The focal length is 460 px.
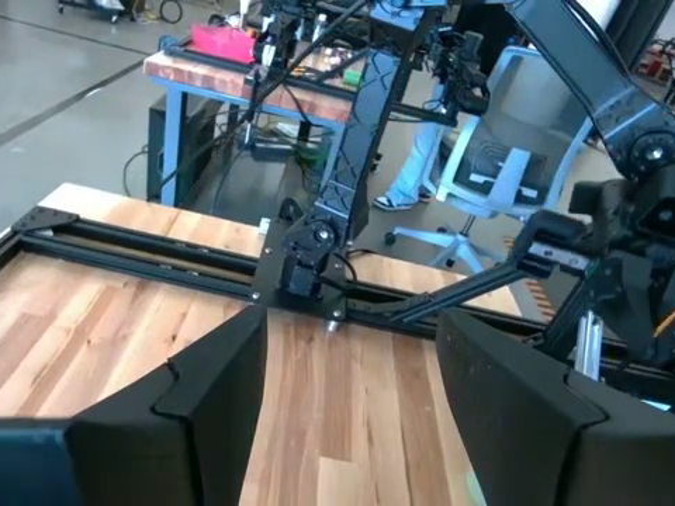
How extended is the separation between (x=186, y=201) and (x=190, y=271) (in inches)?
56.66

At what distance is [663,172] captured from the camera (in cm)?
36.4

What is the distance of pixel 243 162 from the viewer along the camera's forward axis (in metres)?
2.65

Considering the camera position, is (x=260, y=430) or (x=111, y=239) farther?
(x=111, y=239)

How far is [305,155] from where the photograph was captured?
2529 millimetres

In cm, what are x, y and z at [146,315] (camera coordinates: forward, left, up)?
(53.3, 22.8, -7.5)

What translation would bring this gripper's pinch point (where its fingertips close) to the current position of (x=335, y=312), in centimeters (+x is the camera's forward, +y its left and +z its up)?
(48.6, 0.8, -5.8)

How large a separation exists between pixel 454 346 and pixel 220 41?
176.8cm

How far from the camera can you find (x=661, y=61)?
4684 mm

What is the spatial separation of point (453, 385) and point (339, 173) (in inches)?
17.18

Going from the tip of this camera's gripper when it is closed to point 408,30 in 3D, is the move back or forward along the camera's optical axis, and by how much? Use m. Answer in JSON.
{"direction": "forward", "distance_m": 0.310}

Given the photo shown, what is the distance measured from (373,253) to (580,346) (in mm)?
332

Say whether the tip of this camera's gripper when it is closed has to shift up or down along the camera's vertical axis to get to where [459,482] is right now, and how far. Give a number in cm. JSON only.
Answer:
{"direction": "down", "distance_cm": 21.2}

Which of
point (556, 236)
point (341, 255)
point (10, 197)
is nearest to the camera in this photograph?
point (556, 236)

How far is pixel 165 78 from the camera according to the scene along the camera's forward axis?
1443mm

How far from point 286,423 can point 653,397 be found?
543 mm

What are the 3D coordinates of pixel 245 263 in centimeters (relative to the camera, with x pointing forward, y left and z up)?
(63.9, 13.1, -1.5)

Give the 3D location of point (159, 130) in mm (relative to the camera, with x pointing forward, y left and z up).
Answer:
(2041, 814, 562)

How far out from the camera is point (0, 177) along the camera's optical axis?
212.5cm

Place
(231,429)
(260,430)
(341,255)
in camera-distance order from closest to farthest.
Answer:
(231,429)
(260,430)
(341,255)

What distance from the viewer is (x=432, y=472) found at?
1.516ft

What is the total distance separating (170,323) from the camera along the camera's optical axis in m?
0.53

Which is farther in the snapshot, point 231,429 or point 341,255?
point 341,255

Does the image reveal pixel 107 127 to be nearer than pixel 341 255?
No

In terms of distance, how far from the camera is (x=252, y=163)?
2689mm

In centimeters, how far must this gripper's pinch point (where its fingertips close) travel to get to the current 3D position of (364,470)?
38.7

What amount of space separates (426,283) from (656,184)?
410 mm
